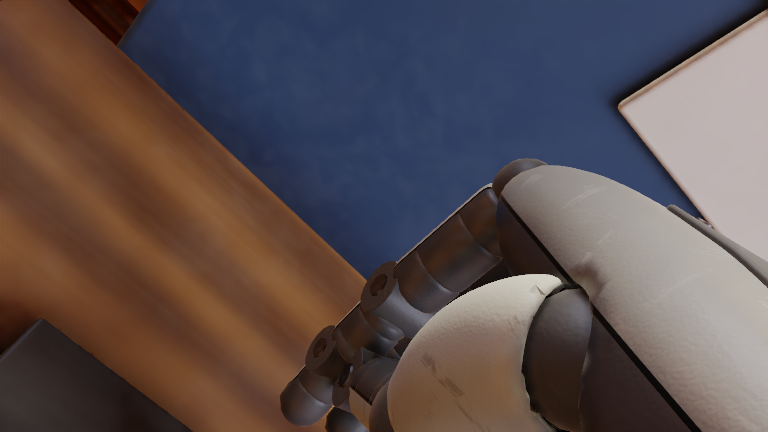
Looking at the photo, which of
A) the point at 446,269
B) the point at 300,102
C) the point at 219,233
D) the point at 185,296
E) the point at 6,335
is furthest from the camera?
the point at 300,102

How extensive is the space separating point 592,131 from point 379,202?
19.4cm

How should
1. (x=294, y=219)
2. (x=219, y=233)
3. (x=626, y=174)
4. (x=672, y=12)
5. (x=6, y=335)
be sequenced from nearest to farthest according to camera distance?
(x=6, y=335) < (x=219, y=233) < (x=294, y=219) < (x=672, y=12) < (x=626, y=174)

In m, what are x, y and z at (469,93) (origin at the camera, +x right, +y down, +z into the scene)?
(0.066, -0.095, 0.466)

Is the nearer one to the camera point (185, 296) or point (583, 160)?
point (185, 296)

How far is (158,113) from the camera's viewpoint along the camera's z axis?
0.328 metres

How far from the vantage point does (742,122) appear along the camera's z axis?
1.360ft

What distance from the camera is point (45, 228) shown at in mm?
253

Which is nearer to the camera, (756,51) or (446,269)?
(446,269)

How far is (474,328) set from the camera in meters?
0.081

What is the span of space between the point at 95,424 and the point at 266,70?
345 millimetres

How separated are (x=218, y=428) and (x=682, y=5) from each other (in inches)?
14.86

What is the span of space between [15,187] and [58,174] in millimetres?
20

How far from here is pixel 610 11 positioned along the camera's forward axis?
40.7 centimetres

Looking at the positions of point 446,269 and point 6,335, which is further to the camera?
point 6,335

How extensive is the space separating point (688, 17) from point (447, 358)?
0.397m

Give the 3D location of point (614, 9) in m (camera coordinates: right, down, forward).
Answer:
(0.156, -0.139, 0.405)

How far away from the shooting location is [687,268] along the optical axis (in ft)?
0.228

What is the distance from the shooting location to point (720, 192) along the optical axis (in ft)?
1.469

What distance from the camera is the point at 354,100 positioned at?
0.496m

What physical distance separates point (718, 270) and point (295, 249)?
0.977ft

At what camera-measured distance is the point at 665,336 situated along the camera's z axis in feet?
0.206

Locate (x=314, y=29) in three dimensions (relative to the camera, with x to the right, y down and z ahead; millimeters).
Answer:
(-54, -146, 469)
